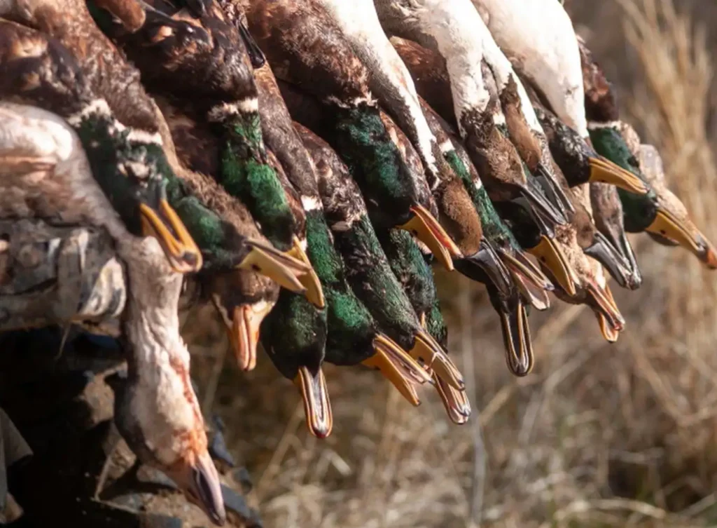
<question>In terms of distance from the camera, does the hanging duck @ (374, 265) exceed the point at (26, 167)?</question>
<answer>yes</answer>
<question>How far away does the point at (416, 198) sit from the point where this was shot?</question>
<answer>115.3cm.</answer>
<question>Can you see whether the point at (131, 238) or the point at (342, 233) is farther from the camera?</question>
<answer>The point at (342, 233) is further.</answer>
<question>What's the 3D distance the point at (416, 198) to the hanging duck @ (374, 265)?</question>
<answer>5.4cm or so.</answer>
